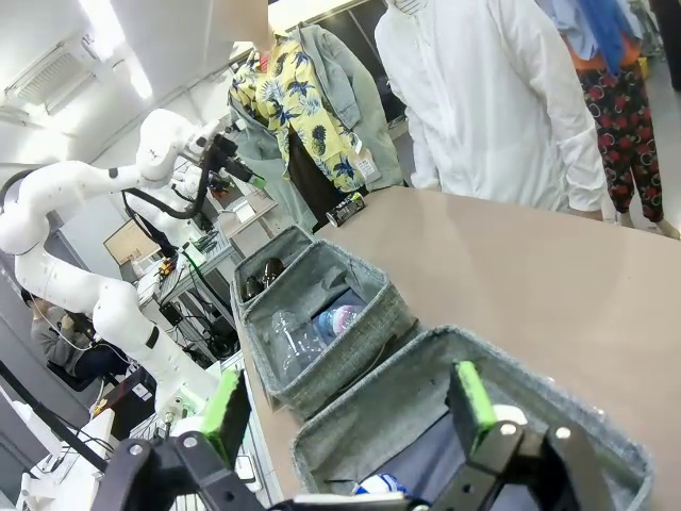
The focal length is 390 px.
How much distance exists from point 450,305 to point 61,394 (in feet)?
11.710

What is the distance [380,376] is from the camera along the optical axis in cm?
39.4

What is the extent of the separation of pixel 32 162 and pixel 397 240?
425.2cm

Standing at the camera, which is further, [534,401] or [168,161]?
[168,161]

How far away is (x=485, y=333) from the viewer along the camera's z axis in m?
0.469

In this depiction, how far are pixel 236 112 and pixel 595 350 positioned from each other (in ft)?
4.501

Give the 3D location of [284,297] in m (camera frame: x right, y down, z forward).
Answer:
(-0.107, 0.063, 0.731)

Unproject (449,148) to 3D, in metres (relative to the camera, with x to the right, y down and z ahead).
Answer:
(0.257, -0.273, 0.852)

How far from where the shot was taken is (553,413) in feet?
0.918

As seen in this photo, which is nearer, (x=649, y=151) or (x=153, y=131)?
(x=153, y=131)

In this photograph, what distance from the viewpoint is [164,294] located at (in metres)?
2.231

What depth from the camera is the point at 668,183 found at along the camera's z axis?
137.0 centimetres

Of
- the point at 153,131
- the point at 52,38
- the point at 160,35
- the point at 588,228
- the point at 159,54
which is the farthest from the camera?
the point at 159,54

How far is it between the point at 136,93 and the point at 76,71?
1460 mm

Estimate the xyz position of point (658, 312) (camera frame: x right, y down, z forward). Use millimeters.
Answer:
(356, 53, 322)

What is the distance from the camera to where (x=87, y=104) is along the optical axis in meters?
3.085

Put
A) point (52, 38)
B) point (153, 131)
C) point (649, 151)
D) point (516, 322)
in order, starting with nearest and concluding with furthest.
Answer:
point (516, 322) → point (153, 131) → point (649, 151) → point (52, 38)

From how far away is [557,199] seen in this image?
0.799 metres

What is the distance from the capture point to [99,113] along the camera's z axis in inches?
137.06

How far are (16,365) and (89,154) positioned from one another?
3137mm

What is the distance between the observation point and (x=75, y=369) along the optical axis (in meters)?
2.709

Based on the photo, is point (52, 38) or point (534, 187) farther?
point (52, 38)

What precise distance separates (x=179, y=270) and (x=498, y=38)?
2240 millimetres
